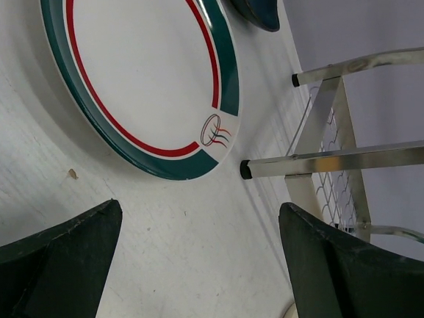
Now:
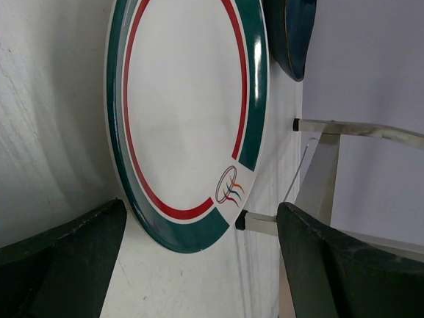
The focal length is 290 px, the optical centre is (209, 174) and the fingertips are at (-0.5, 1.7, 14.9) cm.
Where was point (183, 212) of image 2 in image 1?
[167, 151]
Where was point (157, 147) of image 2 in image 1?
[128, 100]
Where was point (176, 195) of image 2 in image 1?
[157, 138]
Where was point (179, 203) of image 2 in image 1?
[162, 144]
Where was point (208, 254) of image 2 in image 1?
[213, 199]
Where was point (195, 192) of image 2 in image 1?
[178, 136]
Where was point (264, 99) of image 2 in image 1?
[231, 49]
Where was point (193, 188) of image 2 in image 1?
[175, 133]
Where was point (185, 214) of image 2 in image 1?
[169, 153]
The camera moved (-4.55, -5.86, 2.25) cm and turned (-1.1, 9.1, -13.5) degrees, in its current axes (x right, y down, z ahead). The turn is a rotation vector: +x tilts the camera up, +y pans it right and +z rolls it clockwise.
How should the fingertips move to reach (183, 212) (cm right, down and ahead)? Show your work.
In image 1: (167, 151)
Lens distortion: small
Corrected for the turn = (167, 151) rotated by (1.1, -9.1, 13.5) degrees = (126, 129)
Parallax in y = 129 - 212 = -83 px
Pixels from centre = 129 - 174 = -45 px
Depth = (focal length × move down - pixels from centre × move ahead) / parallax = (290 × (-5.86) - (-45) × 2.25) / (-83) = (-1699.4 - (-101.25)) / (-83) = -1598.15 / (-83) = 19.3 cm
Right of the camera = (x - centre x) × depth / focal length = (183 - 209) × 19.3 / 290 = -1.7 cm
Down from the camera = (y - centre y) × depth / focal length = (212 - 174) × 19.3 / 290 = 2.5 cm
Offset = (right, down, depth) - fingertips = (-1.7, 2.5, 19.3) - (-0.5, 1.7, 14.9) = (-1.2, 0.8, 4.4) cm
Between the fingers? no
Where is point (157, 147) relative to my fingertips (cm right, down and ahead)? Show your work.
In image 1: (128, 100)
Lens distortion: small
Corrected for the turn = (128, 100) rotated by (1.1, -9.1, 13.5) degrees = (97, 66)
Parallax in y = 66 - 147 = -81 px
Pixels from centre = 66 - 174 = -108 px
Depth = (focal length × move down - pixels from centre × move ahead) / parallax = (290 × (-5.86) - (-108) × 2.25) / (-81) = (-1699.4 - (-243)) / (-81) = -1456.4 / (-81) = 18.0 cm
Right of the camera = (x - centre x) × depth / focal length = (157 - 209) × 18.0 / 290 = -3.2 cm
Down from the camera = (y - centre y) × depth / focal length = (147 - 174) × 18.0 / 290 = -1.7 cm
Offset = (right, down, depth) - fingertips = (-3.2, -1.7, 18.0) - (-0.5, 1.7, 14.9) = (-2.7, -3.4, 3.1) cm
Between the fingers? no
